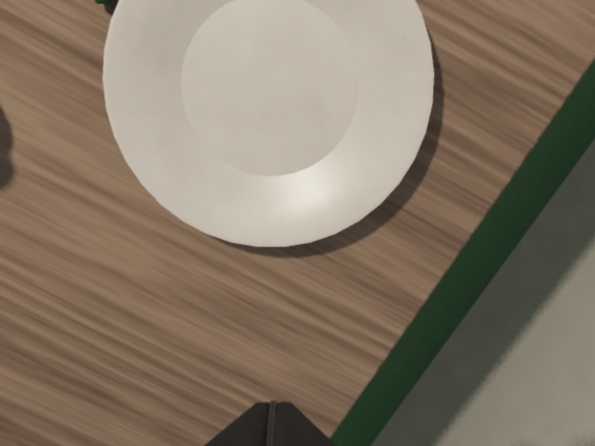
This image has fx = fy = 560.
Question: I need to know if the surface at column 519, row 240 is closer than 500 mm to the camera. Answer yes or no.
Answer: no

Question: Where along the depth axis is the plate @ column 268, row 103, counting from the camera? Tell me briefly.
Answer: 353 mm or so.

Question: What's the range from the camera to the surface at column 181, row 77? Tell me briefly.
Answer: Looks like 351 mm.

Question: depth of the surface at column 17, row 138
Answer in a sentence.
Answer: I'd estimate 372 mm.

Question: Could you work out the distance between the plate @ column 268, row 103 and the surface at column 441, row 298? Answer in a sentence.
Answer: That's roughly 820 mm.

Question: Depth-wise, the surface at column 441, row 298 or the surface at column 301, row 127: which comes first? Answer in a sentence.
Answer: The surface at column 301, row 127 is closer.

